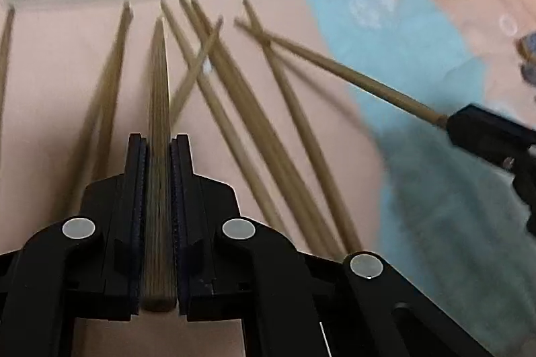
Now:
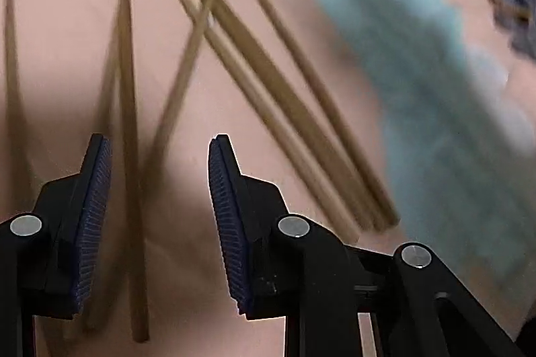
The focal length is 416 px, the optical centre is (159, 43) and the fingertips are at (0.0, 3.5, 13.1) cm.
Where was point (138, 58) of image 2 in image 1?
[122, 100]
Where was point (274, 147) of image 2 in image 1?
[251, 202]
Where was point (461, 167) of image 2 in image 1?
[464, 237]
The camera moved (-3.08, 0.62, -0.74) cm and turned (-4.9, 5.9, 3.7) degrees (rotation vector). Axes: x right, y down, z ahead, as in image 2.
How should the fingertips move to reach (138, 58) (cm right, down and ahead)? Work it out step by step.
Match in image 1: (122, 100)
Lens distortion: small
With the camera's turn undone = (122, 100) rotated by (4.9, -5.9, -3.7) degrees = (81, 68)
Shift in x = 81 - 138 = -57 px
Pixels from centre = 81 - 159 = -78 px
Depth = (focal length * move right - pixels from centre * move ahead) / shift = (416 * (-3.08) - (-78) * (-0.74)) / (-57) = (-1281.28 - 57.72) / (-57) = -1339 / (-57) = 23.5 cm
Right of the camera = (x - centre x) * depth / focal length = (138 - 159) * 23.5 / 416 = -1.2 cm
Down from the camera = (y - centre y) * depth / focal length = (58 - 43) * 23.5 / 416 = 0.8 cm
From the fingertips = (right, down, depth) - fingertips = (-1.2, 0.8, 23.5) - (0.0, 3.5, 13.1) = (-1.2, -2.7, 10.4) cm
Between the fingers? no
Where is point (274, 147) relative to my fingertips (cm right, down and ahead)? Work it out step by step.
Match in image 1: (251, 202)
Lens distortion: large, but it mostly cancels out here
With the camera's turn undone = (251, 202) rotated by (4.9, -5.9, -3.7) degrees = (213, 155)
Shift in x = 213 - 274 = -61 px
Pixels from centre = 213 - 159 = 54 px
Depth = (focal length * move right - pixels from centre * move ahead) / shift = (416 * (-3.08) - 54 * (-0.74)) / (-61) = (-1281.28 - (-39.96)) / (-61) = -1241.32 / (-61) = 20.3 cm
Right of the camera ≈ 5.9 cm
Down from the camera ≈ 5.4 cm
From the fingertips = (right, down, depth) - fingertips = (5.9, 5.4, 20.3) - (0.0, 3.5, 13.1) = (5.9, 1.9, 7.2) cm
Between the fingers? no
